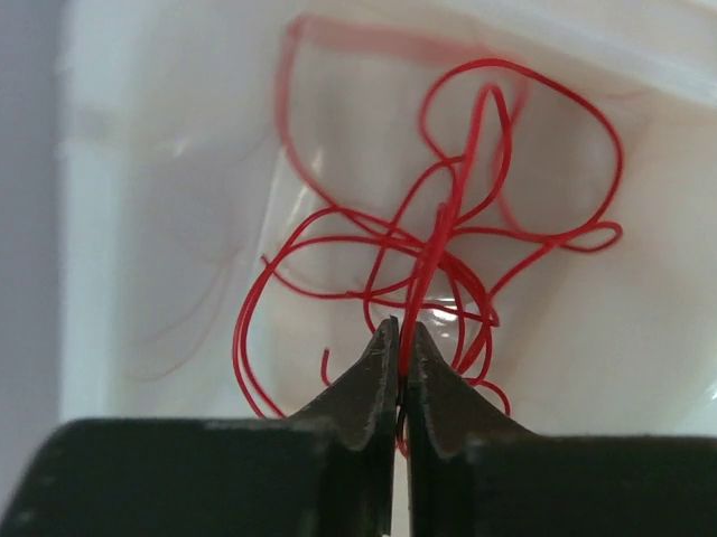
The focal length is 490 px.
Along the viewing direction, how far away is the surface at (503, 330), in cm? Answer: 16.9 cm
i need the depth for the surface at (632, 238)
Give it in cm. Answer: 14.3 cm
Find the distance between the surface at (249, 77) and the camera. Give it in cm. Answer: 14.8 cm
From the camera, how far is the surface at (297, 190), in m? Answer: 0.161 m
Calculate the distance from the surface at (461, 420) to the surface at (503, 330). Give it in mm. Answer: 101 mm
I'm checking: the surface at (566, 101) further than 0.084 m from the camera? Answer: Yes
